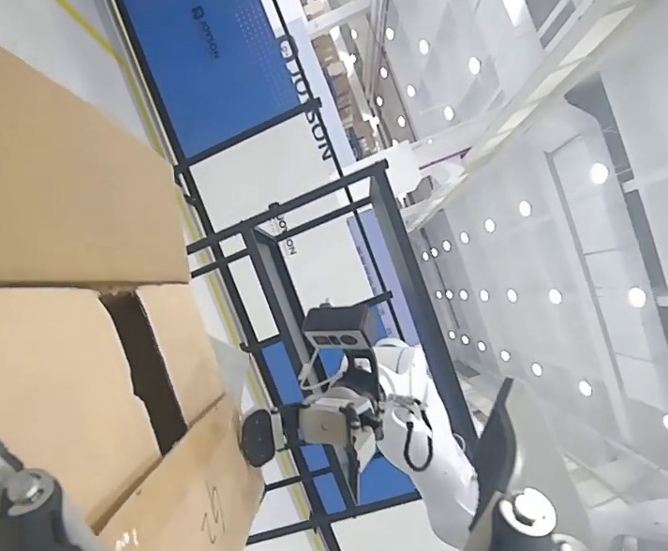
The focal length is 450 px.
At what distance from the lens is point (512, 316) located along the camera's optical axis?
24.311 ft

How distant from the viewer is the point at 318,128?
3131mm

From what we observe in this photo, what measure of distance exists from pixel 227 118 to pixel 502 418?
3348 millimetres

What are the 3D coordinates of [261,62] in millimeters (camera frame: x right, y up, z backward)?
(-478, 1379, -3165)

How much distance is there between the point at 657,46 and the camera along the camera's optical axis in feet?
15.970

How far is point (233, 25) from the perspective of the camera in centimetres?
318.7

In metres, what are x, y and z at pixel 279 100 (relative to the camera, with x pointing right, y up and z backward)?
(-0.362, 1.131, -3.153)

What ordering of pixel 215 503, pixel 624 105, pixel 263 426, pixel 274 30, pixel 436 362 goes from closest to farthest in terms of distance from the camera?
1. pixel 215 503
2. pixel 263 426
3. pixel 436 362
4. pixel 274 30
5. pixel 624 105

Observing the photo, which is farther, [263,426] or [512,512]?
[263,426]

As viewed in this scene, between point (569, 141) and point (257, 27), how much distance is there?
4317 mm

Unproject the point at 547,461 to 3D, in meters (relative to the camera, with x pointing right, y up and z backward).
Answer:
(0.047, -0.040, -0.096)

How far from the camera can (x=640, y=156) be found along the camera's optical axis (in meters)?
5.347

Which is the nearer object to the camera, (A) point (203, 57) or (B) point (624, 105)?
(A) point (203, 57)

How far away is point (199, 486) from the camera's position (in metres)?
0.290

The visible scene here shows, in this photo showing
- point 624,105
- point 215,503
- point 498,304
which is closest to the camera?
point 215,503

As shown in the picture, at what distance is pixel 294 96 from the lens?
3146 millimetres

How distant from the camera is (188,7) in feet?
10.576

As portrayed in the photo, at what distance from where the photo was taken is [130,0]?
3272 mm

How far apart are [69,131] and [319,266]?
287.5 cm

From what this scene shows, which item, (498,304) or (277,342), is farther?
(498,304)

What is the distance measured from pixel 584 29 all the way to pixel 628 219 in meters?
2.055

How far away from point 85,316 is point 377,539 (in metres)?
3.383

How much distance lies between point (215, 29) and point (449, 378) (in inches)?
119.33
